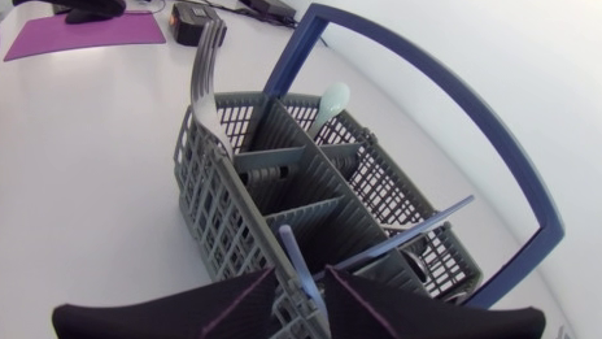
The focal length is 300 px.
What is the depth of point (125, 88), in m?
0.352
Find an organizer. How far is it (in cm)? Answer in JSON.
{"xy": [322, 185], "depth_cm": 21.8}
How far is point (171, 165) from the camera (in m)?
0.301
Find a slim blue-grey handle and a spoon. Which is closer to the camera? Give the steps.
Slim blue-grey handle: pixel (322, 14), depth ~ 17.8 cm
Spoon: pixel (336, 94), depth ~ 27.0 cm
Compare the depths: 17.8 < 27.0
Closer to the camera: slim blue-grey handle
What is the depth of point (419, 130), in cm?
68.8
